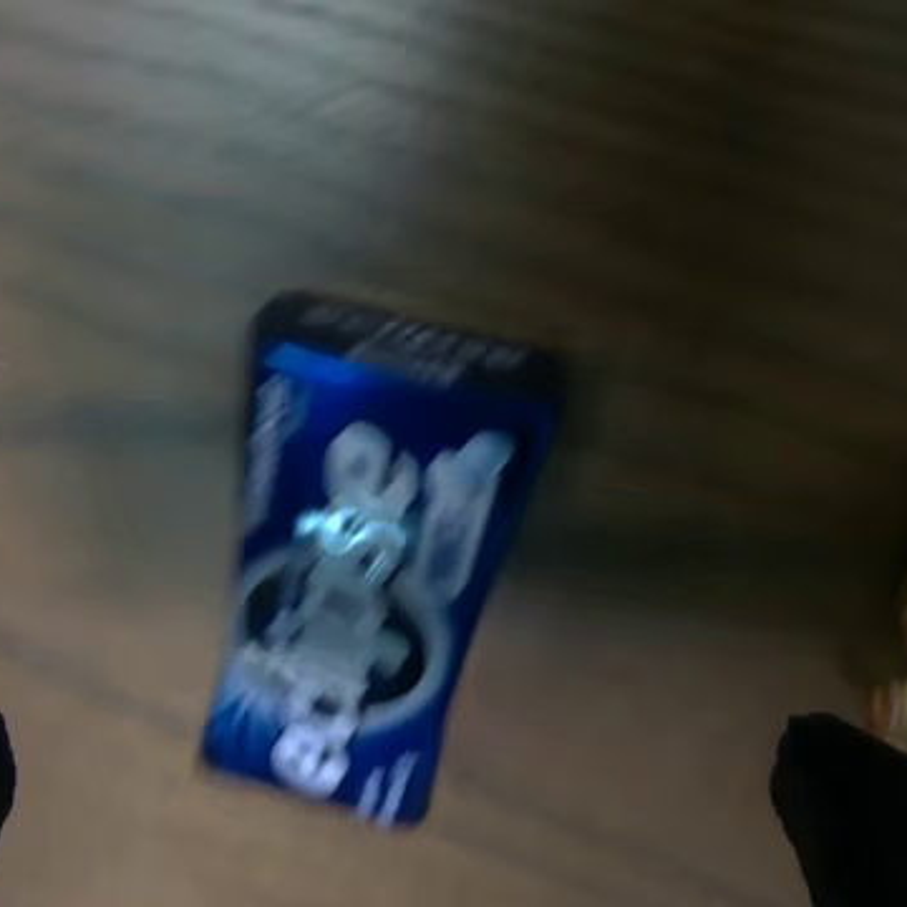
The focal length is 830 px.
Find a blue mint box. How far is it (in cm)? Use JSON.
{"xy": [401, 404], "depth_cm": 9.5}
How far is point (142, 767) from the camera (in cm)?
16.0
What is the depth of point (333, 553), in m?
0.104
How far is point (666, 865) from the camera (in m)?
0.151
